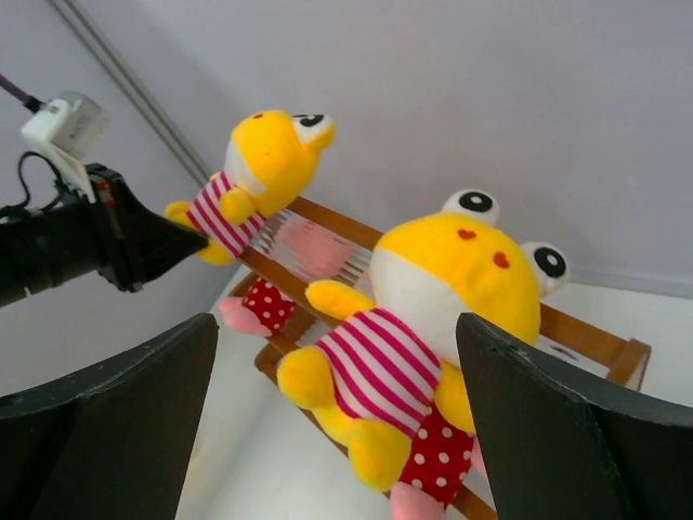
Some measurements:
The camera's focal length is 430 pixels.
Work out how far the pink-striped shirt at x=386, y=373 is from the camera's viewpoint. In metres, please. ~0.254 metres
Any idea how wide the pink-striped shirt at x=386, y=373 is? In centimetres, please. ~7.8 centimetres
